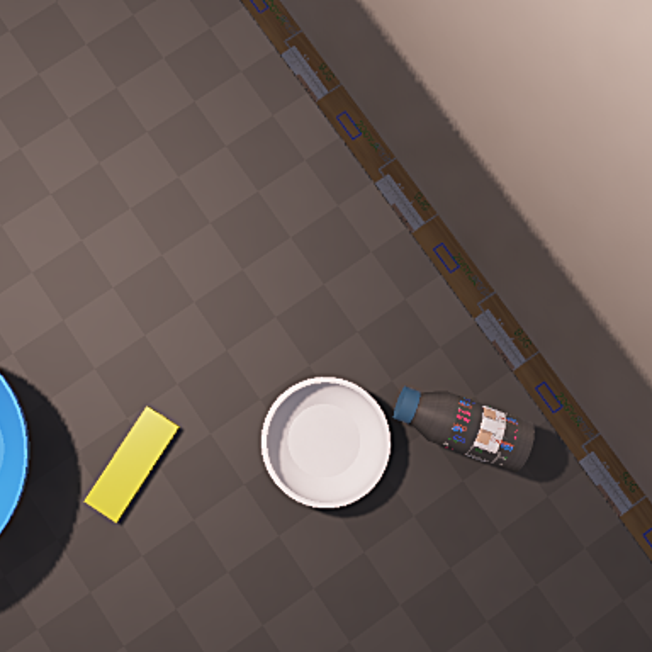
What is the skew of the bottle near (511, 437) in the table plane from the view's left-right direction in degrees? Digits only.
20

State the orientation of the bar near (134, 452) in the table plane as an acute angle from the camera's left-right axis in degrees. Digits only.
58

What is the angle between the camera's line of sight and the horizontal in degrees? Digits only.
82

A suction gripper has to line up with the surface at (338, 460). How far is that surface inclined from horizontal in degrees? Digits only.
0

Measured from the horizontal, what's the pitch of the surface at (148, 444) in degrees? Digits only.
0

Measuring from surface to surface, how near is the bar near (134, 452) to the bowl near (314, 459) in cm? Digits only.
8

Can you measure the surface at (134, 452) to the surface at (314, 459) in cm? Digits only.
16

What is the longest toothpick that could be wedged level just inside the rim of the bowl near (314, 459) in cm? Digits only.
10

